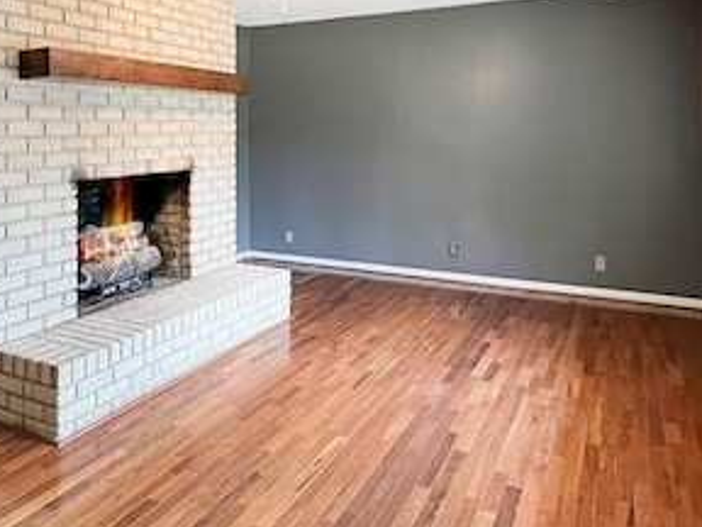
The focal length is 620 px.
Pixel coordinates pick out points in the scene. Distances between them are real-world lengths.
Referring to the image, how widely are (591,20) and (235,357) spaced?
12.8 feet

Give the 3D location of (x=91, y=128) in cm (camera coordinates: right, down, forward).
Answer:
(-147, -76, 323)

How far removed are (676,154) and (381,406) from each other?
3362 millimetres

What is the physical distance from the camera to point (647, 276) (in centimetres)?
549

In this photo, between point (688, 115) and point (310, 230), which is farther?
point (310, 230)

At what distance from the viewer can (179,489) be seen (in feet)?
8.18

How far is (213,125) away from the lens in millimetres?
4343

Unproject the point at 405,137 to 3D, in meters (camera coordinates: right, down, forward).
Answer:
(0.46, -1.22, 5.93)

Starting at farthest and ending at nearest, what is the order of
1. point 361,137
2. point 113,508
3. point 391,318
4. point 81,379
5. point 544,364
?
point 361,137 → point 391,318 → point 544,364 → point 81,379 → point 113,508

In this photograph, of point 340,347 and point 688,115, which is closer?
point 340,347

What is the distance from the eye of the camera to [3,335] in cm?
290

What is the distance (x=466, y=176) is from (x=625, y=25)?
171cm

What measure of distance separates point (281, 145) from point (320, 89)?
0.73m

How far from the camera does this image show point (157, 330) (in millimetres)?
3277

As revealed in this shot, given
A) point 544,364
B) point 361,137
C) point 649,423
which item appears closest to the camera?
point 649,423

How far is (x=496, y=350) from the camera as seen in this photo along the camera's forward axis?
4.30m

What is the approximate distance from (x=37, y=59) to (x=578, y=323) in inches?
159

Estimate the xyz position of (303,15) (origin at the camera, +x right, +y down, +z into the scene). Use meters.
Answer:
(-0.48, -2.42, 5.76)

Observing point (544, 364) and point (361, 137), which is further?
point (361, 137)

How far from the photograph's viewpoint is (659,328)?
4.92 m

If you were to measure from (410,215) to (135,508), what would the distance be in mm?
4134

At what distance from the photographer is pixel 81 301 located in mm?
3665

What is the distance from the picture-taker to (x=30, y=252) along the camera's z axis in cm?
296
